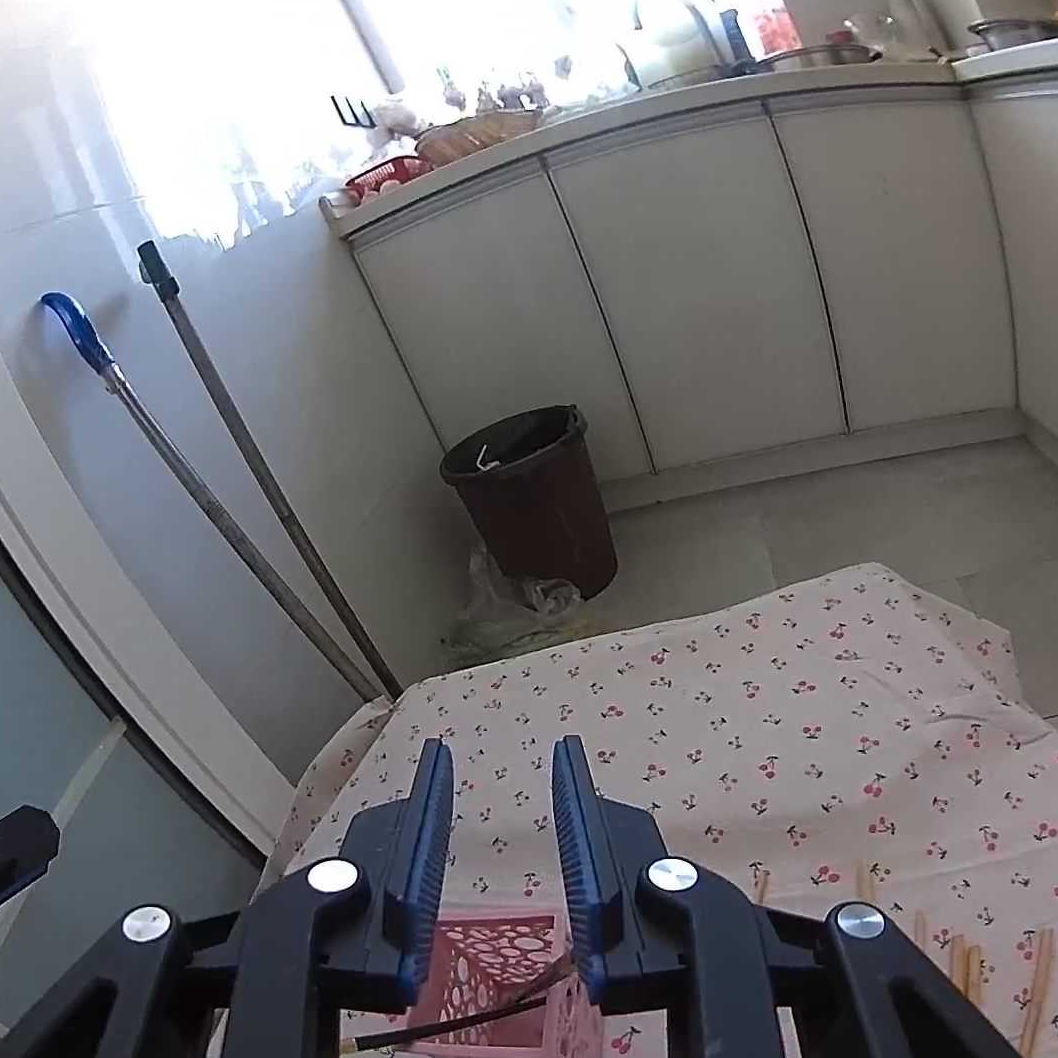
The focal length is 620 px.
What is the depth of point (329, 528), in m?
0.86
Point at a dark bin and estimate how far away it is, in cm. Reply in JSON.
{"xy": [523, 477], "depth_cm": 92.1}
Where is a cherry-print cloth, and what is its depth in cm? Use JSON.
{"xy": [840, 730], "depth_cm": 37.0}
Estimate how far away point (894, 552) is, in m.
0.85
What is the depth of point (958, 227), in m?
0.70
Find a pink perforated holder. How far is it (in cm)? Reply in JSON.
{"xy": [490, 951], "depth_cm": 29.1}
